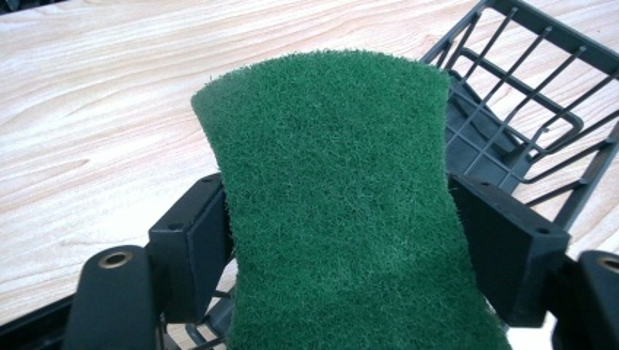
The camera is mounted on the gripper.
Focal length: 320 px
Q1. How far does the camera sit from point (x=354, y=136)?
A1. 0.07 metres

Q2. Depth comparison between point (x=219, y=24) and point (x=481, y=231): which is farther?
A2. Point (x=219, y=24)

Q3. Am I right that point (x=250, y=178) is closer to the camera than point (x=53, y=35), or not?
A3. Yep

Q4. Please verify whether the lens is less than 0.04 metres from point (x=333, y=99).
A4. Nope

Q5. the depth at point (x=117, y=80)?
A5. 0.26 metres

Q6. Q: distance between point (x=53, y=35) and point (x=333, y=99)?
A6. 0.33 metres

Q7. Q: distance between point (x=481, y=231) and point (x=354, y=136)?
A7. 0.04 metres

